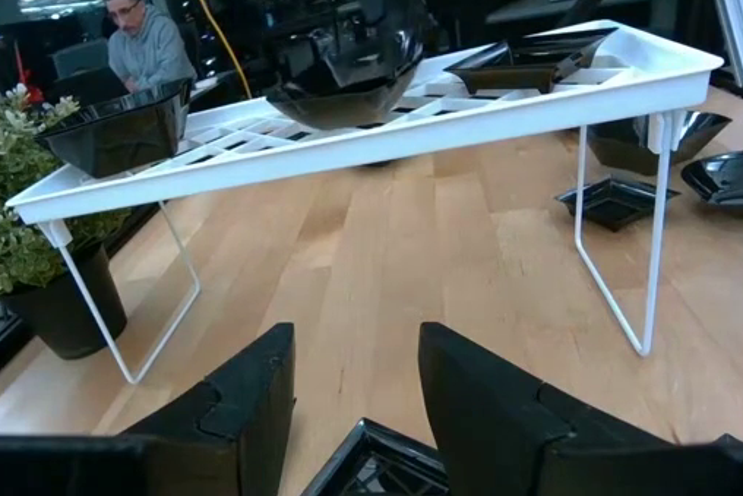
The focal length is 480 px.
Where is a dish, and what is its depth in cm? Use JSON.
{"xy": [502, 70], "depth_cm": 23.1}
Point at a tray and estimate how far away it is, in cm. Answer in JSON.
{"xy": [619, 201], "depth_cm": 36.2}
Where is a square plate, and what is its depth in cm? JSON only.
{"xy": [382, 479], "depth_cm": 22.8}
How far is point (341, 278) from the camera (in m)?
0.404
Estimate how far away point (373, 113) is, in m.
0.231
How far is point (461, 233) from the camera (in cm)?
41.7
